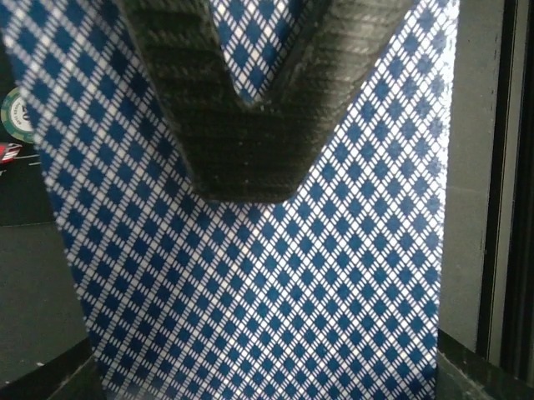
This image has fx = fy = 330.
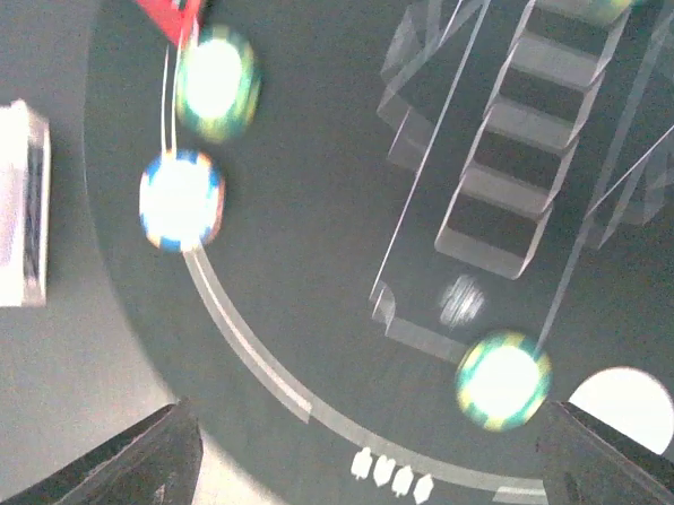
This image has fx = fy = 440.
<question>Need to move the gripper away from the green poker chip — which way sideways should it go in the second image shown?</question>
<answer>right</answer>
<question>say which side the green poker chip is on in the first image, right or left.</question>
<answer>left</answer>
